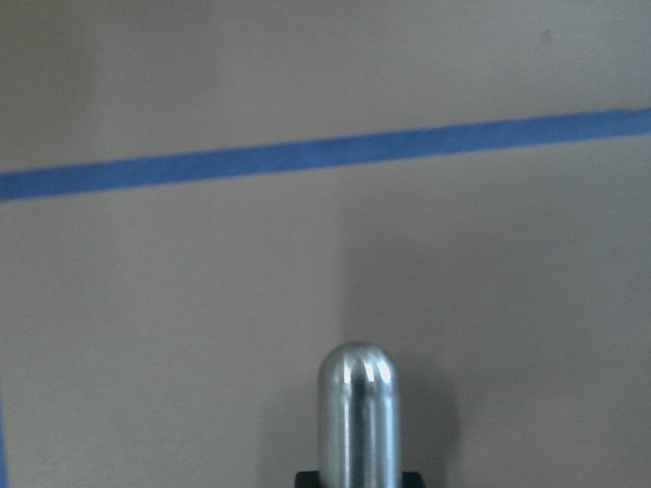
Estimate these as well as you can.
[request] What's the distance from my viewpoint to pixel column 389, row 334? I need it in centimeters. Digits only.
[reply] 16.6
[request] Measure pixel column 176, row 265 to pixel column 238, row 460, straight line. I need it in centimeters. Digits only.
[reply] 7.1
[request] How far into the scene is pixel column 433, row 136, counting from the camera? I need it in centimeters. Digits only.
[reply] 16.6
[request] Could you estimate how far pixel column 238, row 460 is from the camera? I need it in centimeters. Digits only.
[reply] 16.5
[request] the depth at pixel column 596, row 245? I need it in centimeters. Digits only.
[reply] 16.8
